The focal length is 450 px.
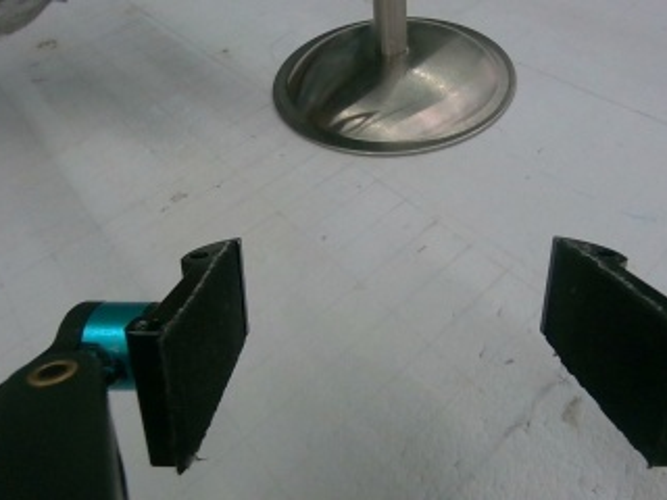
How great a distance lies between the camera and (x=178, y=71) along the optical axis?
313 millimetres

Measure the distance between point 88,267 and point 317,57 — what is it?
0.189m

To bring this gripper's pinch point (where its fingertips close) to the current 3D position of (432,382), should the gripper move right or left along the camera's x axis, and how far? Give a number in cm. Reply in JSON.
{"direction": "right", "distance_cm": 2.3}

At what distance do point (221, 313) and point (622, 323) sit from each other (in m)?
0.074

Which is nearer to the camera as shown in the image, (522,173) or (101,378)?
(101,378)

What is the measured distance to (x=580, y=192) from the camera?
0.206 m

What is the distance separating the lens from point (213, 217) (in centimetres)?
22.1

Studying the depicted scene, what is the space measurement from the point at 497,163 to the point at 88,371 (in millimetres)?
205

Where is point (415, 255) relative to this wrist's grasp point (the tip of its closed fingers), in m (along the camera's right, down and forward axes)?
(0.023, -0.006, 0.083)

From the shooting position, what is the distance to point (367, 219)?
0.209m

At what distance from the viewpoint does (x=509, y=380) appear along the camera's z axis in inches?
6.23

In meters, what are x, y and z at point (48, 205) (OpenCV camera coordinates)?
(-0.151, -0.024, 0.243)

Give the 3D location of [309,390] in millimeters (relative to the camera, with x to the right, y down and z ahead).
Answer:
(-9, 51, 164)

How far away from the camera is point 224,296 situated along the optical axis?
91 millimetres

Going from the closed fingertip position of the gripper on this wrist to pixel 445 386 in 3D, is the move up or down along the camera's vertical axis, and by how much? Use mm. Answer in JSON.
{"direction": "down", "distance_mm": 40}

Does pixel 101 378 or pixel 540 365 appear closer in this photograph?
pixel 101 378

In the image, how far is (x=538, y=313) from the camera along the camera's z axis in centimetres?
17.2

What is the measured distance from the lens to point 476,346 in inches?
6.58

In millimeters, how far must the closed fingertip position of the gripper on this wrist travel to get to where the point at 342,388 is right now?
67

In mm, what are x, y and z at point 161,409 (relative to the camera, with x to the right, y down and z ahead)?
(-26, 24, 69)

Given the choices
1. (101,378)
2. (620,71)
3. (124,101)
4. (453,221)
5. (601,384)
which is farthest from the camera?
(124,101)

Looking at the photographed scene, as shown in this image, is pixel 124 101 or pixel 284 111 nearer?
pixel 284 111

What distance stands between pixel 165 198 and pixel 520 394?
186mm

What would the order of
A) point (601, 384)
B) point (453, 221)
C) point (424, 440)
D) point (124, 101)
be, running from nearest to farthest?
point (601, 384), point (424, 440), point (453, 221), point (124, 101)

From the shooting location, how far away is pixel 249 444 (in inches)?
6.08

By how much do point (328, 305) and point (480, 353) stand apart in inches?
2.43

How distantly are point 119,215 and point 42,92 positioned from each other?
0.156 meters
